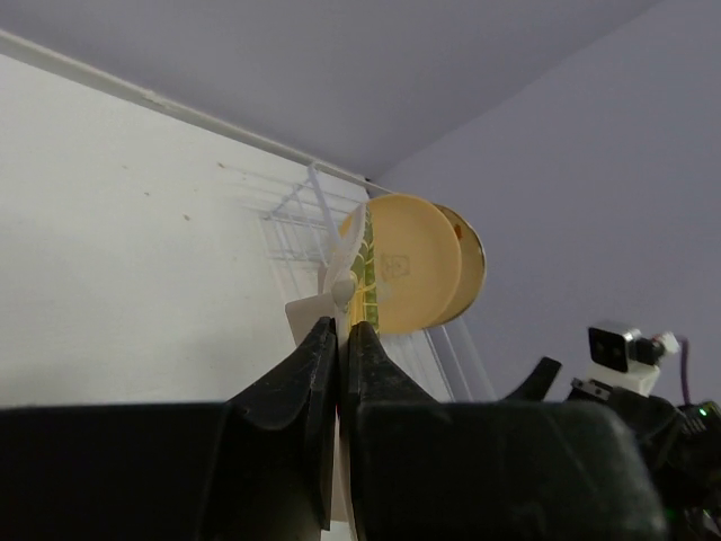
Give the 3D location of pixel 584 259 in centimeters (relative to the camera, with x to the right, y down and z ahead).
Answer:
(40.4, -3.2, 80.4)

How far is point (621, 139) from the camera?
0.775 m

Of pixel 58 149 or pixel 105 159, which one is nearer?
pixel 58 149

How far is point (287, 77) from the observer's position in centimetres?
60.7

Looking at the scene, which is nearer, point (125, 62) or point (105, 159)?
point (105, 159)

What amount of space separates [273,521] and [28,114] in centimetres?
46.5

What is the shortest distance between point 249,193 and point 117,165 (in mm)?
190

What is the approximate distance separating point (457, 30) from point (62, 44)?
0.499m

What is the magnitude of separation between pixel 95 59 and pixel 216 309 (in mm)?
303

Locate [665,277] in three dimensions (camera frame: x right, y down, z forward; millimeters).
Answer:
(511, 1, 739)

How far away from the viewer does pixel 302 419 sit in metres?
0.072

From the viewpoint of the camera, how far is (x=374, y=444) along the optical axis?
0.105ft

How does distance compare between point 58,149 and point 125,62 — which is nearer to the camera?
point 58,149

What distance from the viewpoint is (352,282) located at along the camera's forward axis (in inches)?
4.91

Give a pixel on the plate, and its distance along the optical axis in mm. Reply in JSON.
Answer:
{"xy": [362, 274], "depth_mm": 132}

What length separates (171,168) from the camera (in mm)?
503

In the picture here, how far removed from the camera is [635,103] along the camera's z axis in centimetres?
76.5

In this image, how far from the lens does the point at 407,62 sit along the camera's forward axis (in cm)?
66.7
